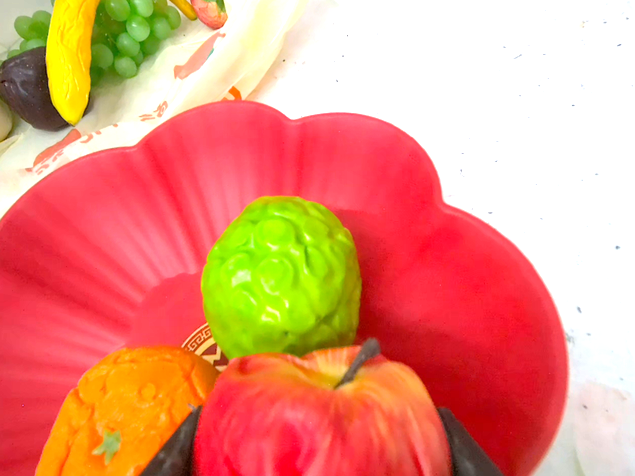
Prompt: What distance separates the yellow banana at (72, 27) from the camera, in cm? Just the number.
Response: 26.0

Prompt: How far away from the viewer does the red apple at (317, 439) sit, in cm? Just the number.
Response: 6.8

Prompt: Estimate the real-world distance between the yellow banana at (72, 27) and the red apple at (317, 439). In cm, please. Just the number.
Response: 32.7

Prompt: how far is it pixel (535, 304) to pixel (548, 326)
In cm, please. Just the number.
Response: 0.8

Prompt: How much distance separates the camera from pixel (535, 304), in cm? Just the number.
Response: 11.2

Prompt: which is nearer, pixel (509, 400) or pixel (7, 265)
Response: pixel (509, 400)

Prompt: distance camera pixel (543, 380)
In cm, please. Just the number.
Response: 10.2

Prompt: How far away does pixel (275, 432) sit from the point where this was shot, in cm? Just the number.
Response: 6.9

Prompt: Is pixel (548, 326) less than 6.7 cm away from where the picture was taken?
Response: No.

